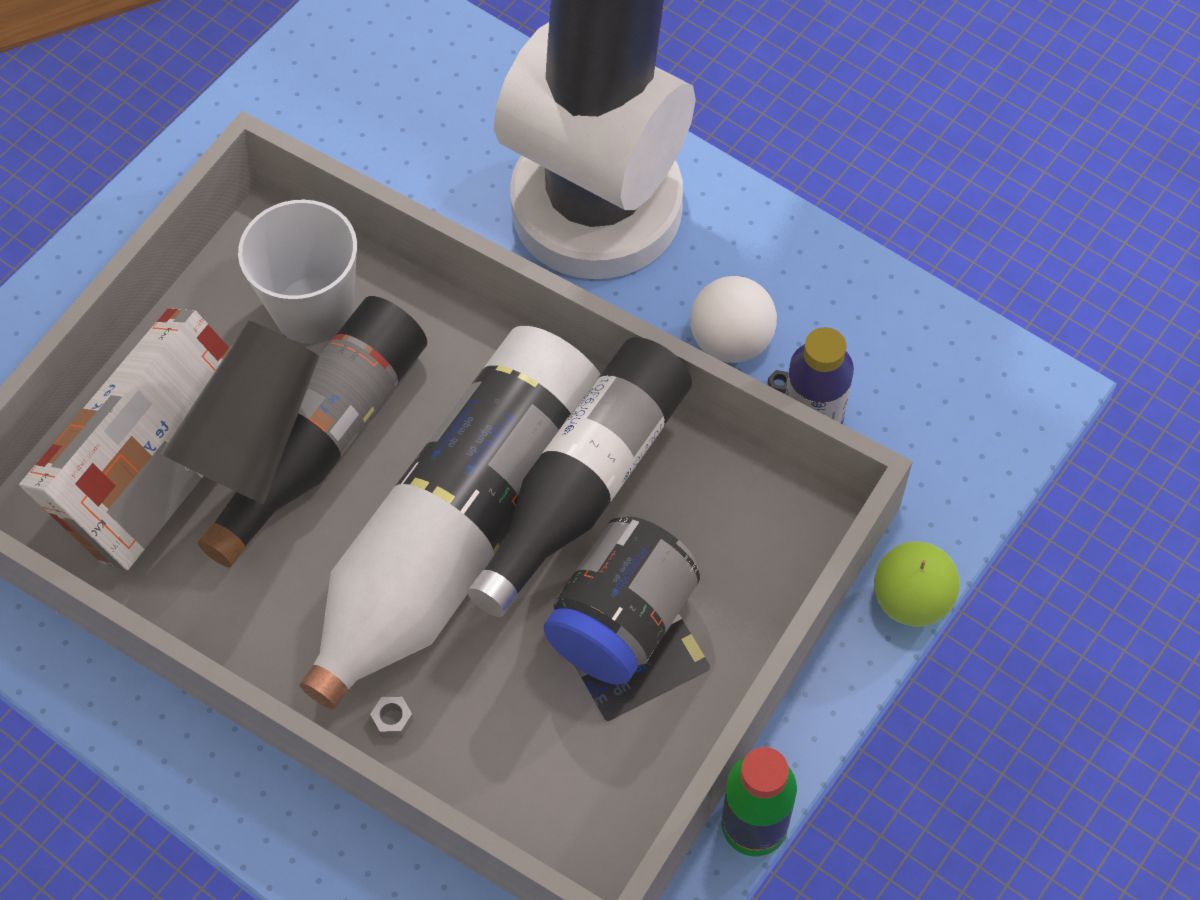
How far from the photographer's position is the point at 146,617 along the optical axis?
145.7 centimetres

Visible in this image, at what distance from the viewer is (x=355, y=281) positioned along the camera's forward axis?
5.221 ft

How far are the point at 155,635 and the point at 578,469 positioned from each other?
1.029 feet

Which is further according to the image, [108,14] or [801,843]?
[108,14]

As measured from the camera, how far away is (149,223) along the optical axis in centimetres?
153.3

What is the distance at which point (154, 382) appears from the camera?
1.450 m

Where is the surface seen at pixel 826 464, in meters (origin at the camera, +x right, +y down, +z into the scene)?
(0.168, 0.011, 1.477)

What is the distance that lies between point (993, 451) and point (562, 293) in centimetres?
34.9

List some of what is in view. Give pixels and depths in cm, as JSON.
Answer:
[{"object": "bottle", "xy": [822, 373], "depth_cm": 144.6}, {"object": "jar", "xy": [622, 599], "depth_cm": 137.5}]

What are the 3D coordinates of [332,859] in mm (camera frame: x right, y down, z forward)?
(-184, 282, 1374)

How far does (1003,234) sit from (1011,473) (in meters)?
0.910

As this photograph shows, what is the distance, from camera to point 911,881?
1.998 metres

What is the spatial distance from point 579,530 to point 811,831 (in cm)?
74.2

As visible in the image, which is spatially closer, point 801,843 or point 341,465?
point 341,465

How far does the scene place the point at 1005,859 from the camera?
2007 millimetres

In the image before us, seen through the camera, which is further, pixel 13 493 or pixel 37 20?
pixel 37 20

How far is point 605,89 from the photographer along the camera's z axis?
1.437 m

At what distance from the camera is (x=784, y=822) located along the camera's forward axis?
4.342 ft
